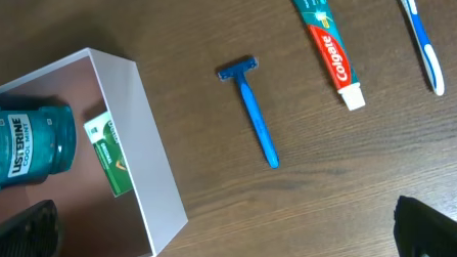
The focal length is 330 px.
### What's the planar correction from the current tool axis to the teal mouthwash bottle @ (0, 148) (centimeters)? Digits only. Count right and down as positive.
-18.9, 8.7

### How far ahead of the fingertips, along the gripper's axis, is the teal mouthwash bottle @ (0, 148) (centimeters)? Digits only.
16.6

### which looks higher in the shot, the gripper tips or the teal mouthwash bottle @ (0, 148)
the teal mouthwash bottle @ (0, 148)

